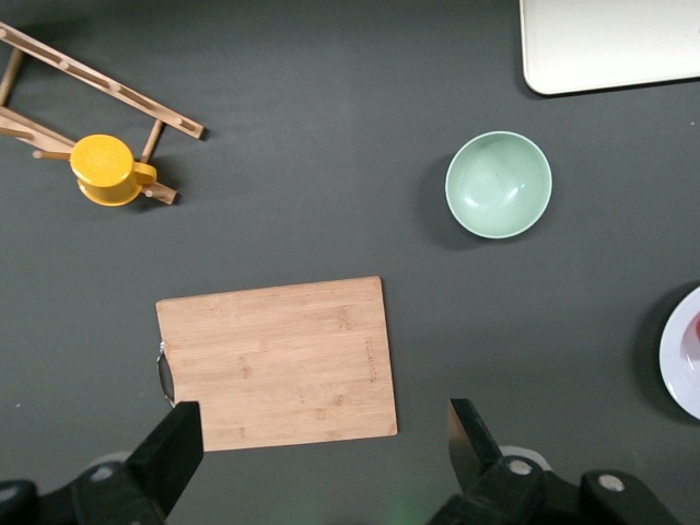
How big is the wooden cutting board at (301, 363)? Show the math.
Real size ≈ 32.5 cm
Edge pixels: (173, 377), (389, 355)
Size in the image = √((389 - 173)² + (377 - 355)²) = 217 px
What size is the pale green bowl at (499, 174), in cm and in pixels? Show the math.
Real size ≈ 13.3 cm
Edge pixels: (460, 223), (536, 147)
Size in the image = √((536 - 460)² + (223 - 147)²) = 107 px
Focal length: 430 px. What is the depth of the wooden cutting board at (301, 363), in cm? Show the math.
Distance = focal length × real size / size in the image = 430 × 32.5 / 217 = 64.4 cm
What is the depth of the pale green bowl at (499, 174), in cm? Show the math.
Distance = focal length × real size / size in the image = 430 × 13.3 / 107 = 53.4 cm
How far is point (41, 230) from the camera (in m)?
0.625
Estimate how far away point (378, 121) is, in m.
0.584
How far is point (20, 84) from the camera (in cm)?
59.8
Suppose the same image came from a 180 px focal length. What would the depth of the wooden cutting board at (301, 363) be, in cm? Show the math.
Distance = focal length × real size / size in the image = 180 × 32.5 / 217 = 27.0 cm
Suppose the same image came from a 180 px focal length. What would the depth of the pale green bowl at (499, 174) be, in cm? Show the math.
Distance = focal length × real size / size in the image = 180 × 13.3 / 107 = 22.4 cm
